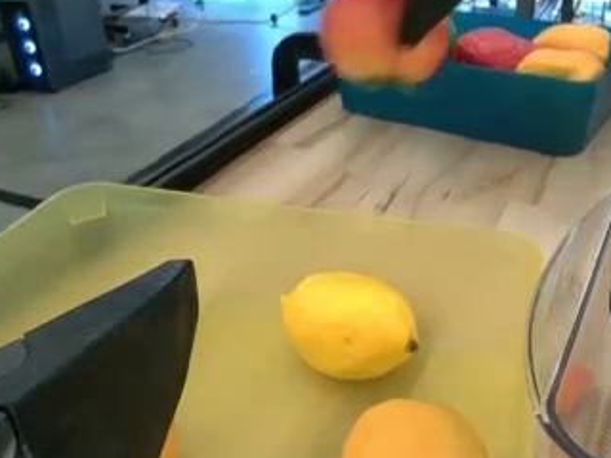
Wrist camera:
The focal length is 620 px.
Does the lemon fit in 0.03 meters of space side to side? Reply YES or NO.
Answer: NO
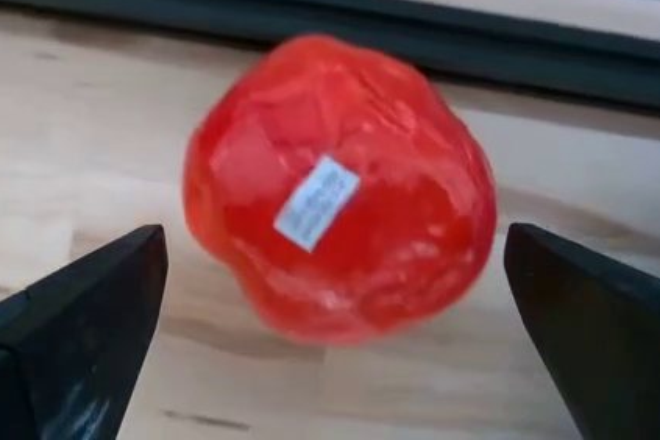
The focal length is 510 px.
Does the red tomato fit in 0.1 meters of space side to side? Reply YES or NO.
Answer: YES
